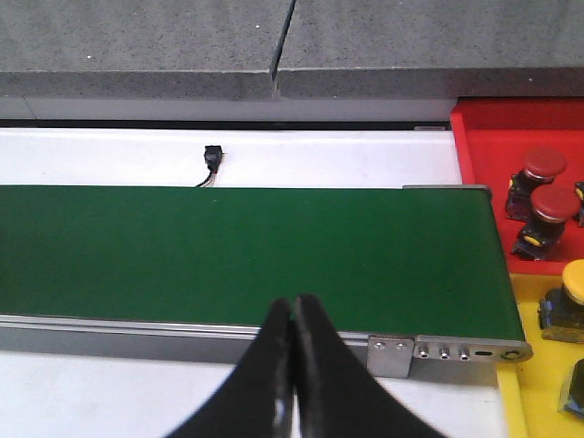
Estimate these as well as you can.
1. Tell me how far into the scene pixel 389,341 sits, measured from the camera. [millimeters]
337 mm.
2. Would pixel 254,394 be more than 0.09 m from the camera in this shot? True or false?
False.
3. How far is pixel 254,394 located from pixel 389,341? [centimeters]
28.2 cm.
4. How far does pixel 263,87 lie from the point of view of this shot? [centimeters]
55.1 cm.
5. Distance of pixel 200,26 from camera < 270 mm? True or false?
False.
